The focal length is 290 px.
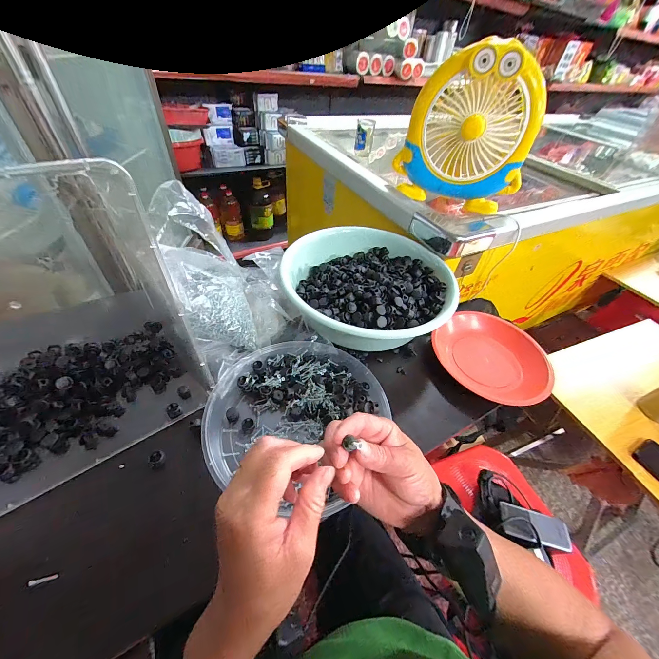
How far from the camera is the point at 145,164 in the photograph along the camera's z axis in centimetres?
112.5

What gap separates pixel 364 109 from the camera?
1801 mm

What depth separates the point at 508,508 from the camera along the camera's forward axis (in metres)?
0.555

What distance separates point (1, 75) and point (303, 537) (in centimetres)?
92.1

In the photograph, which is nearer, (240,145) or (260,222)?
(240,145)

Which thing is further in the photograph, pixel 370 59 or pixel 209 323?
pixel 370 59

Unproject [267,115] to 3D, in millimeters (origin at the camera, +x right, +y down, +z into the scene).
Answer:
(-352, -1213, 1621)

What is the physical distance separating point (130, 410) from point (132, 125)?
45.81 inches

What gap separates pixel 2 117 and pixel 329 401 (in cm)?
84.6

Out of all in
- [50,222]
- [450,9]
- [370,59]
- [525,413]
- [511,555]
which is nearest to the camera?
[511,555]

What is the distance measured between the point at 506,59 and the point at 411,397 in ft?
1.963

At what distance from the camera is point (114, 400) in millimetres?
388

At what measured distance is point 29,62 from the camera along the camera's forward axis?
1.757 ft

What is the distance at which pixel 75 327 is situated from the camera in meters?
0.397

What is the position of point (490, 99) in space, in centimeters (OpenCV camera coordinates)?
(29.6, -42.5, 52.8)

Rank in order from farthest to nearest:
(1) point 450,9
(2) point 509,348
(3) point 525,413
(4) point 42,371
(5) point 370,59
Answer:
(1) point 450,9 → (5) point 370,59 → (3) point 525,413 → (2) point 509,348 → (4) point 42,371

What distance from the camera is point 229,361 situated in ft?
1.362

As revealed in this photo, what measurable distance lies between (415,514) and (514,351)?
397 millimetres

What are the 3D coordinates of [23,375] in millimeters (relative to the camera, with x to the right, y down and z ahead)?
(-382, 57, 358)

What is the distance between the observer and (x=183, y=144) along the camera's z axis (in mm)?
1459

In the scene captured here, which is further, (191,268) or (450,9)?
(450,9)

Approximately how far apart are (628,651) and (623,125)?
252.0 cm

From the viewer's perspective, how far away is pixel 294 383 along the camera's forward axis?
0.422 meters
